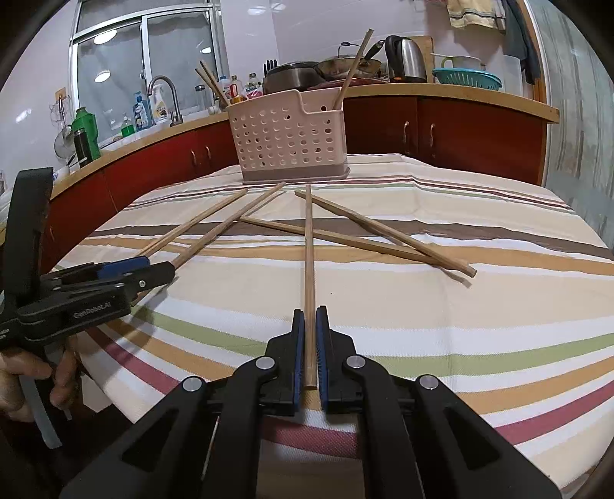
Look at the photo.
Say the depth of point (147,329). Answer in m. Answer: Point (147,329) sits about 0.138 m away.
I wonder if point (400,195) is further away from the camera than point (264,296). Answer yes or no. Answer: yes
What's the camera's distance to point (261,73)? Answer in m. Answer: It's about 1.130 m away.
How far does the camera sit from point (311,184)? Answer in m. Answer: Point (311,184) sits about 0.332 m away.
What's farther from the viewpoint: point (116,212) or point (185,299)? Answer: Point (116,212) is the more distant one.
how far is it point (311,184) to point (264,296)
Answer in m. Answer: Roughly 0.224 m.
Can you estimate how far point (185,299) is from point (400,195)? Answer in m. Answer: Close to 0.249 m.
